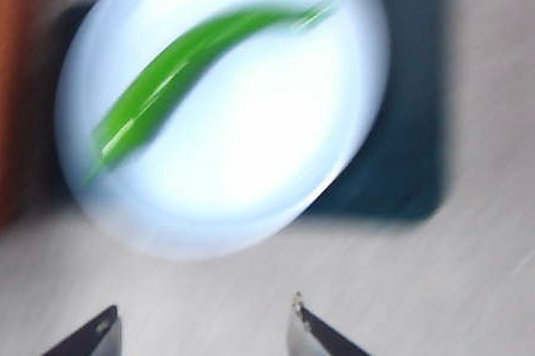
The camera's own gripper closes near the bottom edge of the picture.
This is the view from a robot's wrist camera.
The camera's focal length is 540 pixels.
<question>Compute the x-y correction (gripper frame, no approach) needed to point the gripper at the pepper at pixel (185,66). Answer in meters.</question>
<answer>Left: 0.012m, then up: 0.037m.</answer>
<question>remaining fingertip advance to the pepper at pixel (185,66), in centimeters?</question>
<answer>About 23.4cm.</answer>
